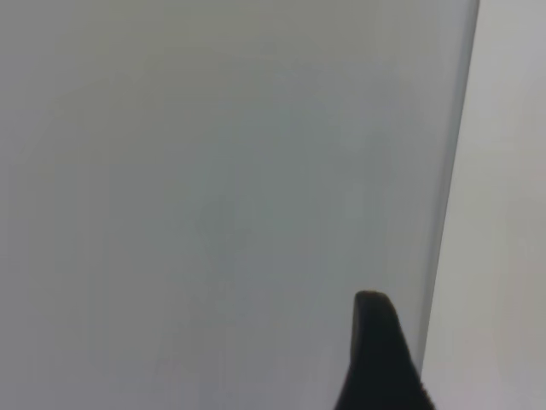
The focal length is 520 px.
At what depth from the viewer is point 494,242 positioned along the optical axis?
61.4cm

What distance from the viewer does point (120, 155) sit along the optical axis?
453 millimetres

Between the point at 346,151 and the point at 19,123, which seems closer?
the point at 19,123

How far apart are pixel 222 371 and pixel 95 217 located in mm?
203

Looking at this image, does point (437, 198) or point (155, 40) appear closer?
point (155, 40)

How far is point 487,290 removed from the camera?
611 mm

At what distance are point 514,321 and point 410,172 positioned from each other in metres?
0.20

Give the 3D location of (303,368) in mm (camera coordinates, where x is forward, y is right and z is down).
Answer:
(584, 27, 175)

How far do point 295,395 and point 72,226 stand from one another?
1.003 feet

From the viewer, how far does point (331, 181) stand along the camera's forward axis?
1.873ft

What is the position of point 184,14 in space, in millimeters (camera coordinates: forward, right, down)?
(467, -83, -174)

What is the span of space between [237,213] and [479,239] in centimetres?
30.4

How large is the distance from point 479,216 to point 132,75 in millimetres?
428

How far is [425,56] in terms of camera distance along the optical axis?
0.61 metres

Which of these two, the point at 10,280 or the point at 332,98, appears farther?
the point at 332,98

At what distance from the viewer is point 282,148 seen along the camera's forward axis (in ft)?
1.75

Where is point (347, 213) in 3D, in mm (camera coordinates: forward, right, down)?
(588, 78, 3)

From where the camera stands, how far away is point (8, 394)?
433mm

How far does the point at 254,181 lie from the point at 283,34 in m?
0.15

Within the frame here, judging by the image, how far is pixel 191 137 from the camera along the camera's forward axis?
0.48 m

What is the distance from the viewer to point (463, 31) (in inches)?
25.13
